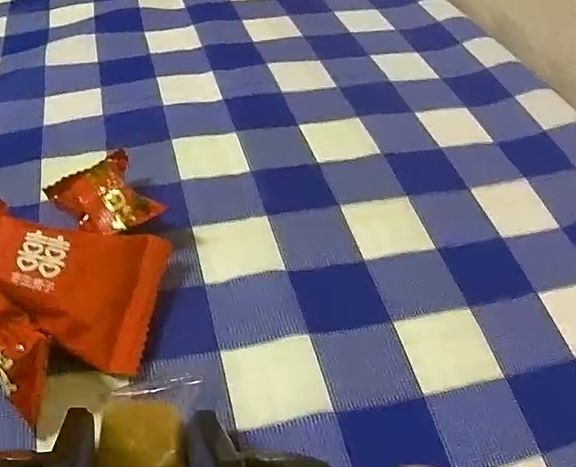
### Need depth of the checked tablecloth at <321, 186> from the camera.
0.253 m

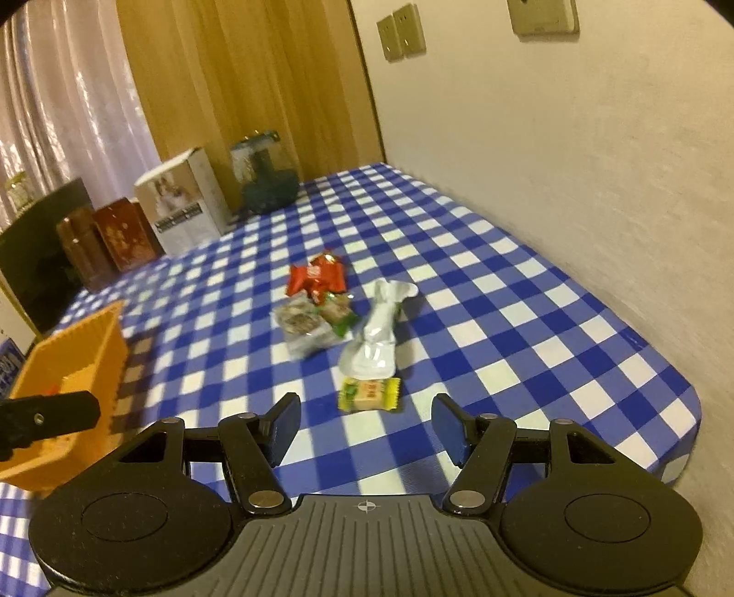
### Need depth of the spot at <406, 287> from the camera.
0.333 m

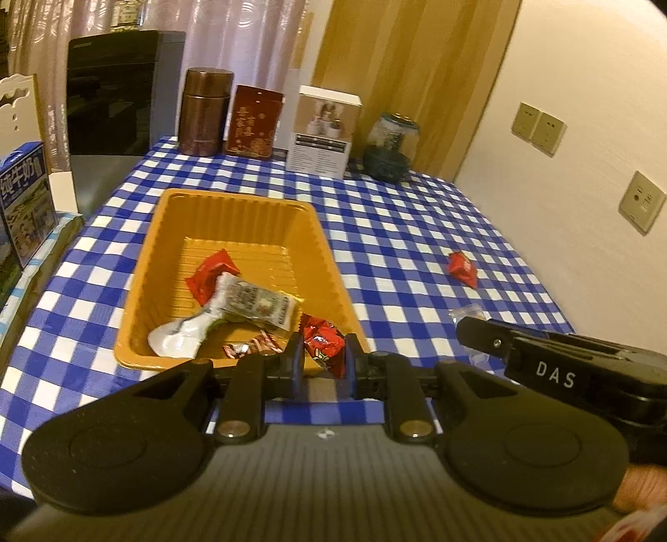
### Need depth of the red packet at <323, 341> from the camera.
0.149 m

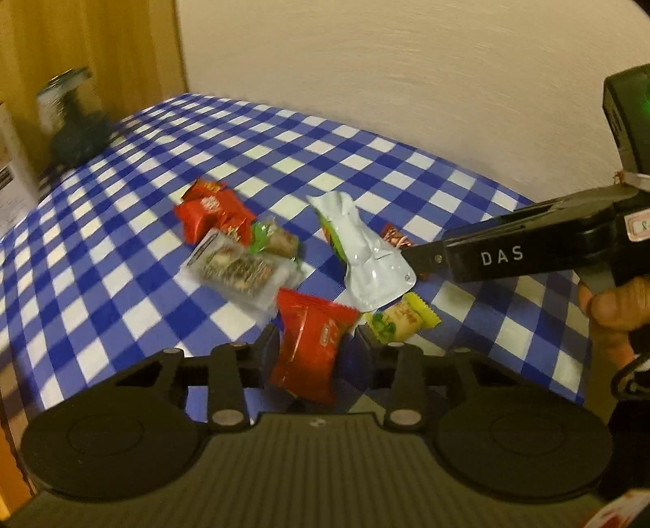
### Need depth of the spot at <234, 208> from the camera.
0.261 m

